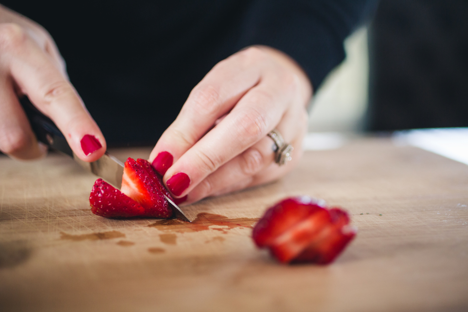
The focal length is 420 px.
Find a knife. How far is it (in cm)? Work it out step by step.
Position in the image: (60, 144)
Edge pixels: (19, 101), (189, 220)
Size in pixels = √((189 − 19)² + (220 − 101)²) = 208 px
Physical size ≈ 12.5 cm
Distance = focal length × physical size / size in pixels = 420 × 12.5 / 208 = 25.2 cm
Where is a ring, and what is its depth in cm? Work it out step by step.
Position in the image: (280, 147)
Edge pixels: (273, 129), (285, 163)
Size in pixels = √((285 − 273)² + (163 − 129)²) = 36 px
Physical size ≈ 2.3 cm
Distance = focal length × physical size / size in pixels = 420 × 2.3 / 36 = 26.8 cm
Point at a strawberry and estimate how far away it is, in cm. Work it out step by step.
Position in the image: (304, 231)
Edge pixels: (253, 230), (355, 234)
Size in pixels = √((355 − 253)² + (234 − 230)²) = 102 px
Physical size ≈ 4.1 cm
Distance = focal length × physical size / size in pixels = 420 × 4.1 / 102 = 16.9 cm
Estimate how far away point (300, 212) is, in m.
0.17
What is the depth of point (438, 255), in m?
0.18
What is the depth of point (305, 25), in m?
0.33
